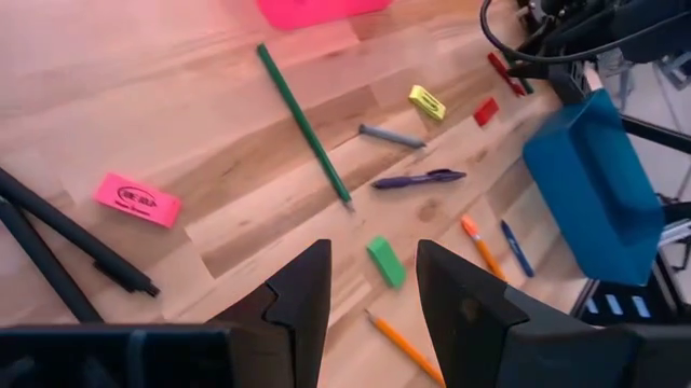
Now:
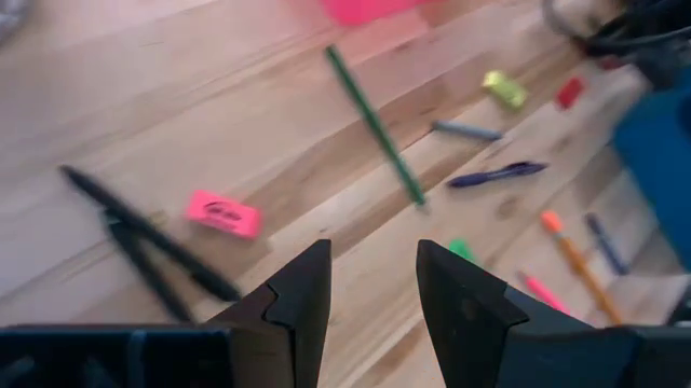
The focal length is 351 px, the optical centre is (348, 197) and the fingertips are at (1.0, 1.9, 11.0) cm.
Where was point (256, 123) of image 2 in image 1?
[179, 111]
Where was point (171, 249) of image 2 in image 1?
[72, 234]
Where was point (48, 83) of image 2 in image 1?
out of view
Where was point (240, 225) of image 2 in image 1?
[156, 212]
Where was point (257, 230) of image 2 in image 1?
[175, 218]
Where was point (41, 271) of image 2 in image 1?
out of view
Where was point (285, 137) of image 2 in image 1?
[209, 128]
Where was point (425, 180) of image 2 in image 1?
[351, 180]
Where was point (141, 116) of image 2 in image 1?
[48, 93]
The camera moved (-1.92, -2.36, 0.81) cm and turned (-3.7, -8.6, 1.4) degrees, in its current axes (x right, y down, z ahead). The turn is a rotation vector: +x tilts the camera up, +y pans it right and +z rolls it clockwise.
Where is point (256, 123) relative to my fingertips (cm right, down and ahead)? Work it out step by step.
In image 1: (179, 111)
Lens distortion: small
Without the rotation = (179, 111) rotated by (3.7, 8.6, -1.4) degrees = (236, 96)
Shift in y = 96 − 123 = -27 px
Pixels from centre = 96 − 197 = -101 px
Depth = (focal length × move down − pixels from centre × move ahead) / shift = (351 × (-2.36) − (-101) × 0.81) / (-27) = (-828.36 − (-81.81)) / (-27) = -746.55 / (-27) = 27.6 cm
Right of the camera = (x − centre x) × depth / focal length = (256 − 348) × 27.6 / 351 = -7.2 cm
Down from the camera = (y − centre y) × depth / focal length = (123 − 197) × 27.6 / 351 = -5.8 cm
Offset = (right, down, depth) − fingertips = (-7.2, -5.8, 27.6) − (1.0, 1.9, 11.0) = (-8.2, -7.7, 16.6) cm
Would the fingertips close on that exact spot? no
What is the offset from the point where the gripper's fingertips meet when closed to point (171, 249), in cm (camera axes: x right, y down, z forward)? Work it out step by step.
In image 1: (72, 234)
Lens distortion: small
Without the rotation = (72, 234) rotated by (3.7, 8.6, -1.4) degrees = (150, 214)
Shift in y = 214 − 249 = -35 px
Pixels from centre = 214 − 197 = 17 px
Depth = (focal length × move down − pixels from centre × move ahead) / shift = (351 × (-2.36) − 17 × 0.81) / (-35) = (-828.36 − 13.77) / (-35) = -842.13 / (-35) = 24.1 cm
Right of the camera = (x − centre x) × depth / focal length = (171 − 348) × 24.1 / 351 = -12.2 cm
Down from the camera = (y − centre y) × depth / focal length = (249 − 197) × 24.1 / 351 = 3.6 cm
Offset = (right, down, depth) − fingertips = (-12.2, 3.6, 24.1) − (1.0, 1.9, 11.0) = (-13.2, 1.7, 13.1) cm
Would the fingertips close on that exact spot? no
